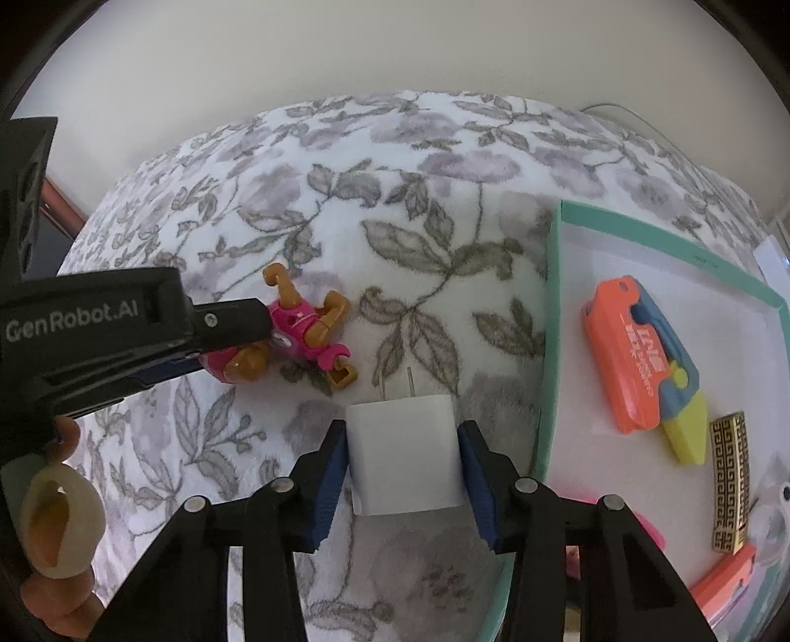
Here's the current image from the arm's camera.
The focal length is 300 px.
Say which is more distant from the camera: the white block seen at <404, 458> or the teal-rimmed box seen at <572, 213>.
teal-rimmed box

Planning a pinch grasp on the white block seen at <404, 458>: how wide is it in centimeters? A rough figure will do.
4

